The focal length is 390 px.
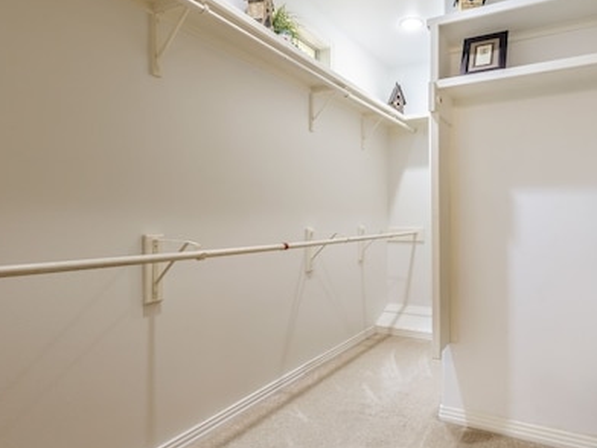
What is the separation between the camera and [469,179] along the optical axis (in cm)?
187

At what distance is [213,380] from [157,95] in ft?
4.51

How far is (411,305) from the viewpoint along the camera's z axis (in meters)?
3.54

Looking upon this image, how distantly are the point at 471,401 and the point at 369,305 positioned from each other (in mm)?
1600

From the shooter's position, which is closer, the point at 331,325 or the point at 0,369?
the point at 0,369

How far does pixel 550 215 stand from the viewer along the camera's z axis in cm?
164

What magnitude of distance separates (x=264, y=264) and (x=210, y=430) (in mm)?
888

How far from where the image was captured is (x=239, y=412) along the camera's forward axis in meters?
2.18

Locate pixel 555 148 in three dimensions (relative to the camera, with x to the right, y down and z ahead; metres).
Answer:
(1.19, -0.35, 1.63)

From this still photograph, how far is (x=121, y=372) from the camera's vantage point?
5.64 ft

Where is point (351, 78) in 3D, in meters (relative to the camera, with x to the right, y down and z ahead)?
(0.47, -1.22, 3.27)

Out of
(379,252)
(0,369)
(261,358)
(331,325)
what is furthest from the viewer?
(379,252)

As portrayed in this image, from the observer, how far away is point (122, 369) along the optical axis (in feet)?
5.65

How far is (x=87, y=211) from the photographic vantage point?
5.36 feet

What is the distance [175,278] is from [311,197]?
3.69 feet

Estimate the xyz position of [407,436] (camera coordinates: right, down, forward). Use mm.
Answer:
(538, 1032, 1819)

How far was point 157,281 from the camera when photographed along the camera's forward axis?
1.82m

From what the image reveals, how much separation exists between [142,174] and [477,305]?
1654 millimetres

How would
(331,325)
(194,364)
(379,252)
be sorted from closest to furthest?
1. (194,364)
2. (331,325)
3. (379,252)

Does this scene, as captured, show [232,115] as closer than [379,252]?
Yes

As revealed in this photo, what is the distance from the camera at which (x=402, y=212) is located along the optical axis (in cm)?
359

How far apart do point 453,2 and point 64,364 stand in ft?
7.63

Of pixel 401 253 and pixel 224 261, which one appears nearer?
pixel 224 261
